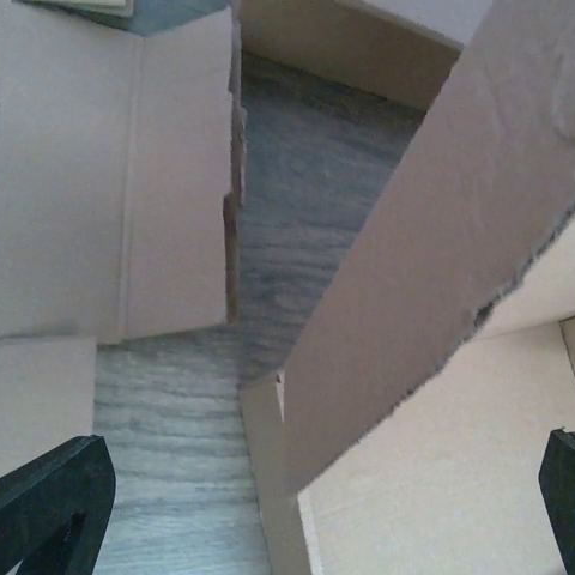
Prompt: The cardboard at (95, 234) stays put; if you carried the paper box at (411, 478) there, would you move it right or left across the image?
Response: Left.

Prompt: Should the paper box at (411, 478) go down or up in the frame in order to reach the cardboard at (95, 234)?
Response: Up.

